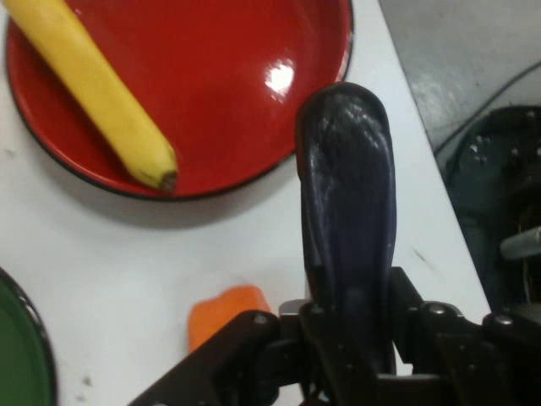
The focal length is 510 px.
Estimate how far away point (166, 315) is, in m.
0.353
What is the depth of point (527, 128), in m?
0.761
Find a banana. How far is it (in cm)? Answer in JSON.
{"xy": [55, 31], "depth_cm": 34.0}
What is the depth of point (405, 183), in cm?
36.0
